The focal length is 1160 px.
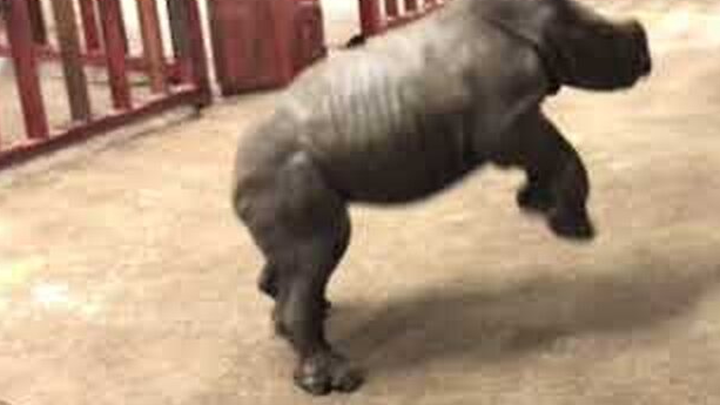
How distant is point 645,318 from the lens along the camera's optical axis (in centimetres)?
291

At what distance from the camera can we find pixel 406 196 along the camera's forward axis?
2.63 meters

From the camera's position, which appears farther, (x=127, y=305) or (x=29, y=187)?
(x=29, y=187)

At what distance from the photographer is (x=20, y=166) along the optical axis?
4.56 metres

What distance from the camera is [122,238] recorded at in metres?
3.76

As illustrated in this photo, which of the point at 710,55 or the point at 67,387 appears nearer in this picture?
the point at 67,387

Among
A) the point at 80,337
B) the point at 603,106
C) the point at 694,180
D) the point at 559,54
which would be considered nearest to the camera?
the point at 559,54

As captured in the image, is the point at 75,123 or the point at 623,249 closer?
the point at 623,249

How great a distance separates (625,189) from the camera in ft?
12.5

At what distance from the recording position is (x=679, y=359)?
8.86 ft

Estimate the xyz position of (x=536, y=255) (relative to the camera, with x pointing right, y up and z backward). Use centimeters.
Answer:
(51, -16, -337)

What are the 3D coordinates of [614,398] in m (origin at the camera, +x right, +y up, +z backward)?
(0.57, -0.44, -2.56)

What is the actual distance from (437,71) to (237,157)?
50cm

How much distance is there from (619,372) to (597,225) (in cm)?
91

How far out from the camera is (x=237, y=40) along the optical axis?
206 inches

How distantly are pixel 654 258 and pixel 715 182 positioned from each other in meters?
0.69

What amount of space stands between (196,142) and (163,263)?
126cm

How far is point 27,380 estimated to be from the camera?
2.93m

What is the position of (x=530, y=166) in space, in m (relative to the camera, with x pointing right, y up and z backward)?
(0.38, 0.08, -2.60)

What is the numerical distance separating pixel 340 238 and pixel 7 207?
191 cm

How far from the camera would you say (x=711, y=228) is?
3.44 meters

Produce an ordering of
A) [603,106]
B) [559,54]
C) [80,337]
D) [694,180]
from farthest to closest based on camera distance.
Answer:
[603,106], [694,180], [80,337], [559,54]

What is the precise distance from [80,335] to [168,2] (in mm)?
2360
